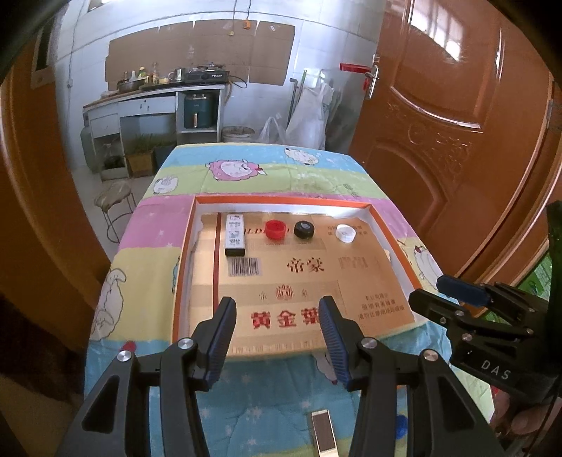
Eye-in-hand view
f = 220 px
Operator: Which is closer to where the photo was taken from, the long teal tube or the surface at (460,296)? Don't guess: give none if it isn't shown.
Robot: none
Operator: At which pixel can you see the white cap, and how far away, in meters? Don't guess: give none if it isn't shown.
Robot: (345,233), 0.316 m
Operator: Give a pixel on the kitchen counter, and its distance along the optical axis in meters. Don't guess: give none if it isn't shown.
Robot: (155,102), 1.099 m
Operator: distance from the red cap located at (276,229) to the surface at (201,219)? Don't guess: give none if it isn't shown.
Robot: 0.115 m
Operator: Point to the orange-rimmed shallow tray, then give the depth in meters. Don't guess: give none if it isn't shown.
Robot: (188,243), 0.253 m
